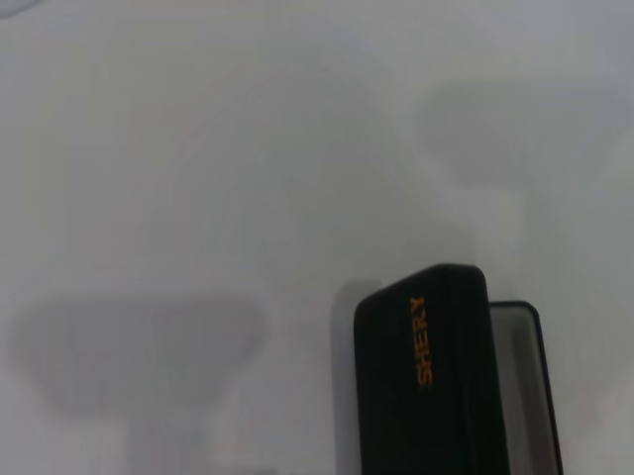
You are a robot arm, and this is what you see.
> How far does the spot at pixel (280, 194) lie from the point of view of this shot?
29.7cm
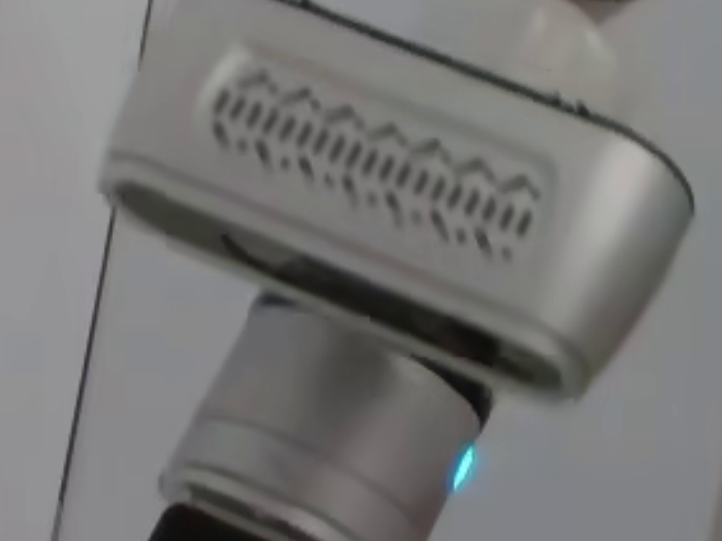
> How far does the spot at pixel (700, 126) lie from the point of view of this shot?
88.7cm
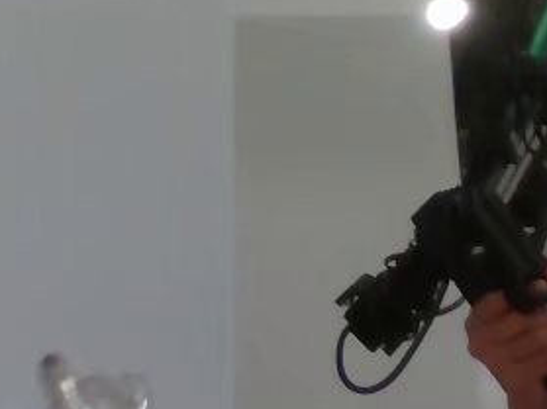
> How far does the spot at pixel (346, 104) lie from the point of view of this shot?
196.3cm
